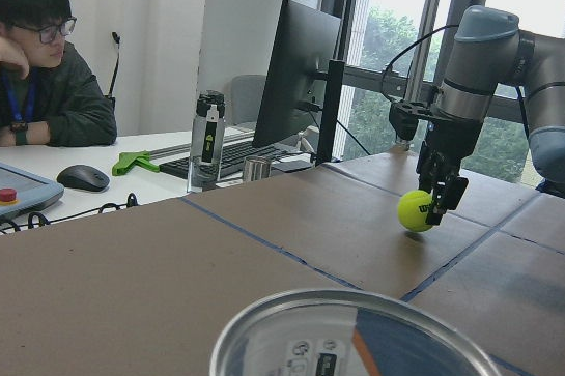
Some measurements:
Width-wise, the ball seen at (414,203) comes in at 50 mm.
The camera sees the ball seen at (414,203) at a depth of 773 mm.
